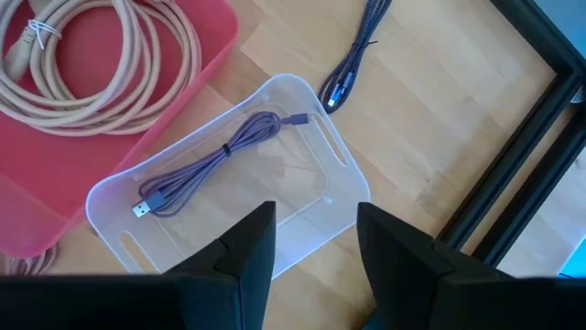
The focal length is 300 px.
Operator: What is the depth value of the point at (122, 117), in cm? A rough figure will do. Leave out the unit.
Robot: 26
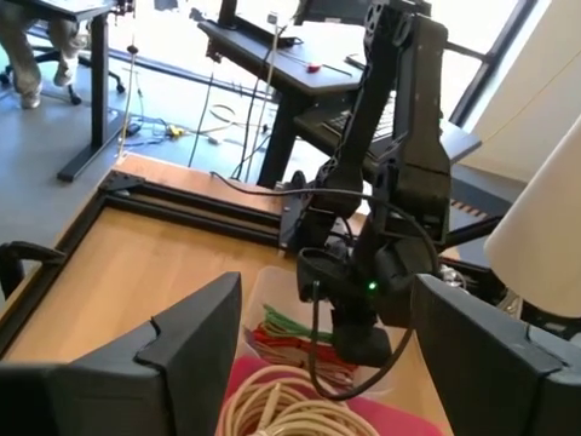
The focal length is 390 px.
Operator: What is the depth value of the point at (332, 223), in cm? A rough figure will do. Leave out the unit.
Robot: 67
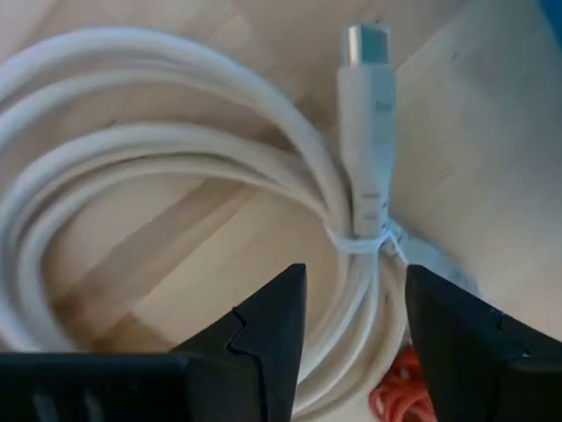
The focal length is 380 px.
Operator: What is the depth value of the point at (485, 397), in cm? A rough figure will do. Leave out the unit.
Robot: 6
